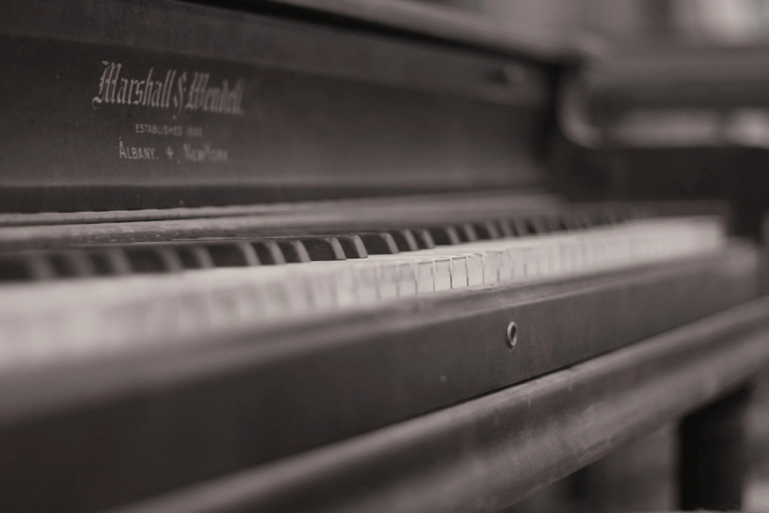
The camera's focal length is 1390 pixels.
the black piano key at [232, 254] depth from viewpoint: 1.52 metres.
